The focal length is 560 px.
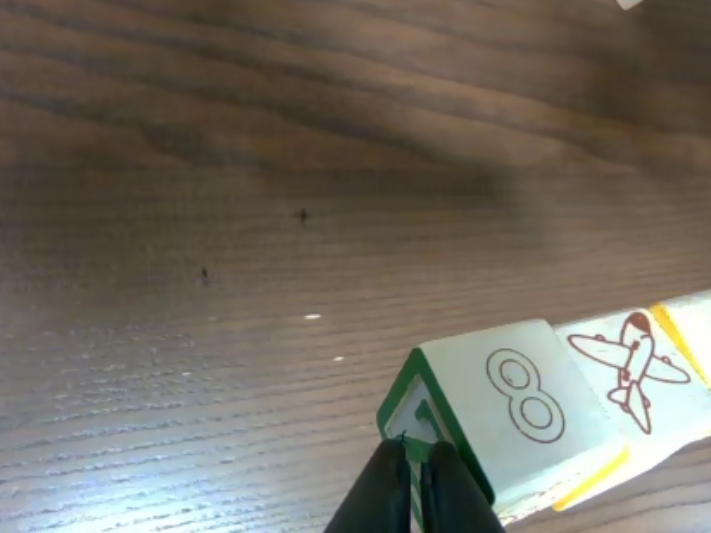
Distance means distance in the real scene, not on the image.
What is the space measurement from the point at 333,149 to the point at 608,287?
13.9 cm

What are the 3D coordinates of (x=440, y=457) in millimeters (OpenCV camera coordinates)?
(13, 29, 83)

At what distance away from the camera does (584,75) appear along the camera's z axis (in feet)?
0.806

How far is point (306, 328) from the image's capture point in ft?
0.653

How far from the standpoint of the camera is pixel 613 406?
10.8 cm

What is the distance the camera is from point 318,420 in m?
0.199

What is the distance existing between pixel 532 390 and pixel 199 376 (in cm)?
12.0

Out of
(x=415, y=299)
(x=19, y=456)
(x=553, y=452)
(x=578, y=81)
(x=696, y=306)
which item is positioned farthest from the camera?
(x=578, y=81)

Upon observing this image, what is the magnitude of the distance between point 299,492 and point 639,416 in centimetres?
12.6

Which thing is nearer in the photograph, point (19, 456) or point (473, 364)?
point (473, 364)

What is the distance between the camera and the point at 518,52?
0.770 ft

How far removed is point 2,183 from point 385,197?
119 mm

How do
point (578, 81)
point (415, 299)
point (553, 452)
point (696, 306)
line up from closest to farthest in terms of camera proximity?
point (553, 452), point (696, 306), point (415, 299), point (578, 81)

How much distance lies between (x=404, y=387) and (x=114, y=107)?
0.136 meters

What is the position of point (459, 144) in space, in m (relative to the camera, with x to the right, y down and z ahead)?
(0.042, -0.049, 0.223)

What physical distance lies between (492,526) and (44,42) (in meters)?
0.185

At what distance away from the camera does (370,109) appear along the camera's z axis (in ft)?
0.692

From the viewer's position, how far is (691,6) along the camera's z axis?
0.271 m

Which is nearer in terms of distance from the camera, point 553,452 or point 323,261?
point 553,452

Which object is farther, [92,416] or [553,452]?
[92,416]

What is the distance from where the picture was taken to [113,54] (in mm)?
184

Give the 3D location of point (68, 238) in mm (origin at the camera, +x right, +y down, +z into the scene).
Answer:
(-85, -8, 177)

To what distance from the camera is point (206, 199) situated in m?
0.191
